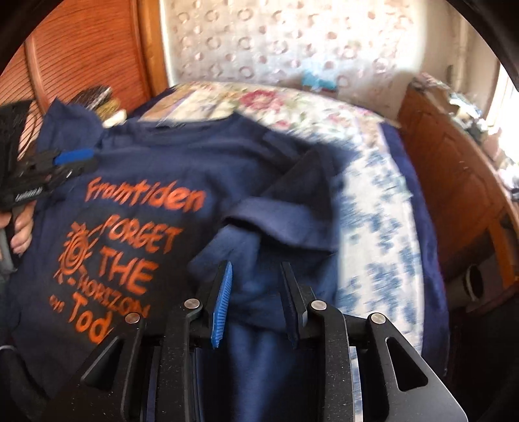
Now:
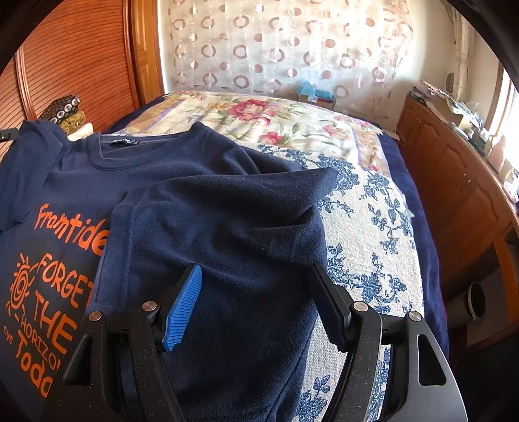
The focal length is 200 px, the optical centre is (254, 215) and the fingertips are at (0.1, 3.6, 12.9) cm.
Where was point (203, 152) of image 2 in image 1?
[248, 133]
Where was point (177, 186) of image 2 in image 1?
[228, 160]
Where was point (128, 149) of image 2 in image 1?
[178, 130]
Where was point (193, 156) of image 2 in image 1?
[240, 136]
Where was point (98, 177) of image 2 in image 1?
[154, 152]
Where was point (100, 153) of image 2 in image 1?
[147, 134]
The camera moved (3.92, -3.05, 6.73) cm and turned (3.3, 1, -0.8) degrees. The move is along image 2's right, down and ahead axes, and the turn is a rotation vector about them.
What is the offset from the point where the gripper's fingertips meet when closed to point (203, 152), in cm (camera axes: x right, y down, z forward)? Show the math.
In image 1: (248, 133)
Lens distortion: small
Without the rotation = (248, 133) rotated by (-3.3, -1, 0.8) degrees = (246, 146)
Shift in x = 246 - 203 = 43 px
Pixels from centre = 246 - 254 = -8 px
Depth = (focal length * move right - pixels from centre * move ahead) / shift = (200 * 3.92 - (-8) * 6.73) / 43 = (784 - (-53.84)) / 43 = 837.84 / 43 = 19.5 cm
Right of the camera: about -5.3 cm
Down from the camera: about -6.5 cm
From the fingertips = (right, down, depth) - fingertips = (-5.3, -6.5, 19.5) - (0.1, 3.6, 12.9) = (-5.4, -10.1, 6.6) cm
Between the fingers? no
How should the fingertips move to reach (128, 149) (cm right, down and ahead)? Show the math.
In image 1: (178, 130)
Lens distortion: too large to triangulate
Depth: about 20.4 cm
Right of the camera: about -15.7 cm
Down from the camera: about -8.2 cm
From the fingertips = (right, down, depth) - fingertips = (-15.7, -8.2, 20.4) - (0.1, 3.6, 12.9) = (-15.8, -11.8, 7.5) cm
Between the fingers? no
